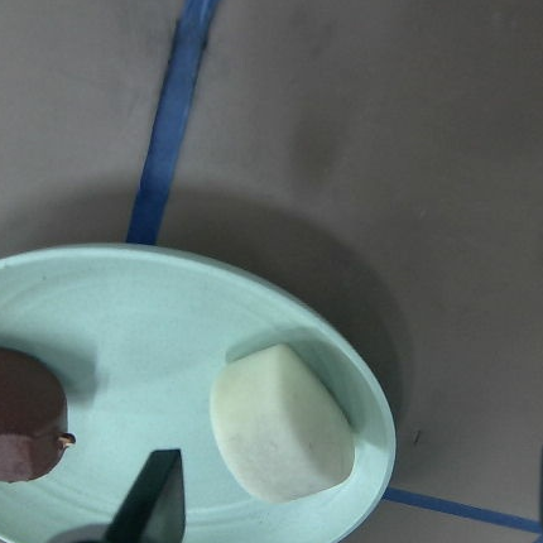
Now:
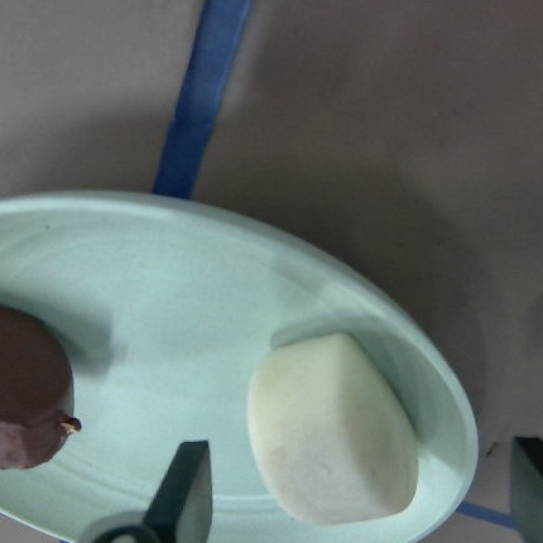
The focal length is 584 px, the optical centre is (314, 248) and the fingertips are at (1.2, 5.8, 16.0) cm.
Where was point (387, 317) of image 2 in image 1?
[314, 327]
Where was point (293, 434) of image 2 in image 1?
[246, 423]
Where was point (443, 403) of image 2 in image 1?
[365, 394]
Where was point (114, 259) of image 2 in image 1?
[97, 300]
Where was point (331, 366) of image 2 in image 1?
[273, 367]
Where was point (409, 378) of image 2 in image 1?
[338, 376]
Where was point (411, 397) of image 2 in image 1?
[341, 392]
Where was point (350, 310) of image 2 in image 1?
[286, 324]
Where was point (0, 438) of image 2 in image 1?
[11, 450]
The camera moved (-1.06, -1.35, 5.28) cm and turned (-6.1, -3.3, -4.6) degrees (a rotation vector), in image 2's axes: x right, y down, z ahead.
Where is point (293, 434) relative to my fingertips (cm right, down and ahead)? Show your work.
In image 1: (246, 423)
Lens distortion: small
Without the rotation = (246, 423) rotated by (6.1, 3.3, 4.6) degrees = (270, 352)
Shift in y = 352 − 434 = -82 px
Pixels from centre = 352 − 248 = 104 px
Depth = (focal length × move down − pixels from centre × move ahead) ÷ shift = (584 × (-1.35) − 104 × 5.28) ÷ (-82) = (-788.4 − 549.12) ÷ (-82) = -1337.52 ÷ (-82) = 16.3 cm
Right of the camera = (x − centre x) × depth ÷ focal length = (293 − 314) × 16.3 ÷ 584 = -0.6 cm
Down from the camera = (y − centre y) × depth ÷ focal length = (434 − 248) × 16.3 ÷ 584 = 5.2 cm
Offset = (right, down, depth) − fingertips = (-0.6, 5.2, 16.3) − (1.2, 5.8, 16.0) = (-1.8, -0.6, 0.3) cm
Between the fingers? yes
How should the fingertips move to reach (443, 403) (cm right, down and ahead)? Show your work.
In image 1: (365, 394)
Lens distortion: small
Without the rotation = (365, 394) rotated by (6.1, 3.3, 4.6) degrees = (388, 335)
Shift in y = 335 − 403 = -68 px
Pixels from centre = 335 − 248 = 87 px
Depth = (focal length × move down − pixels from centre × move ahead) ÷ shift = (584 × (-1.35) − 87 × 5.28) ÷ (-68) = (-788.4 − 459.36) ÷ (-68) = -1247.76 ÷ (-68) = 18.3 cm
Right of the camera = (x − centre x) × depth ÷ focal length = (443 − 314) × 18.3 ÷ 584 = 4.0 cm
Down from the camera = (y − centre y) × depth ÷ focal length = (403 − 248) × 18.3 ÷ 584 = 4.9 cm
Offset = (right, down, depth) − fingertips = (4.0, 4.9, 18.3) − (1.2, 5.8, 16.0) = (2.8, -0.9, 2.3) cm
Between the fingers? no
